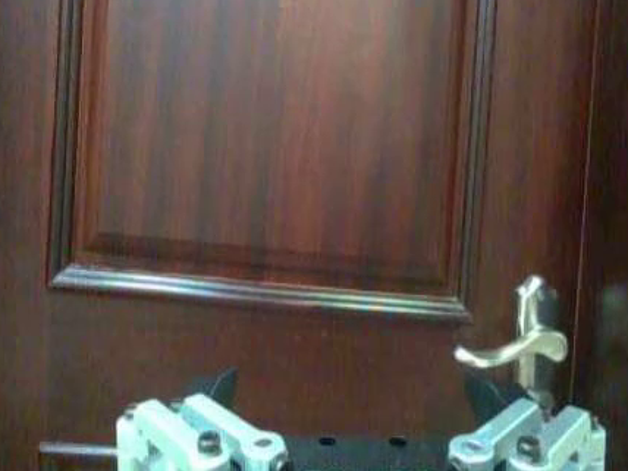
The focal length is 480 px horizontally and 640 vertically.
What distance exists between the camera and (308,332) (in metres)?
0.507

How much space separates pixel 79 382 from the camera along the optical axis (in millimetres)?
497

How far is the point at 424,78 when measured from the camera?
19.91 inches

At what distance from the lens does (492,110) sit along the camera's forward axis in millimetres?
509

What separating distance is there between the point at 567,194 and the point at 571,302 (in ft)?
0.291

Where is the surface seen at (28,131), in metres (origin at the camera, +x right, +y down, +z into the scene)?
(-0.287, -0.079, 0.488)

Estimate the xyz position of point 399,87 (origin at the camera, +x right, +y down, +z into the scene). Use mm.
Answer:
(92, -119, 505)

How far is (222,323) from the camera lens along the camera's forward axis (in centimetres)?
50.2

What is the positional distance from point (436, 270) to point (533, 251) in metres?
0.108

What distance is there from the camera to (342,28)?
0.501 meters

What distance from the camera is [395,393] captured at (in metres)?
0.512

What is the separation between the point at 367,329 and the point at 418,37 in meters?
0.240

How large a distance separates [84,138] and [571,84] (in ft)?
1.699

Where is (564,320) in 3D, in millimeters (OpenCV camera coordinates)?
(272, 69, 511)

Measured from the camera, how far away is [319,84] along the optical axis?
0.502 meters

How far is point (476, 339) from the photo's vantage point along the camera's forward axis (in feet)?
1.685

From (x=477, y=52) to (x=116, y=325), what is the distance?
1.432 feet

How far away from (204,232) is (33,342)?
0.191 m
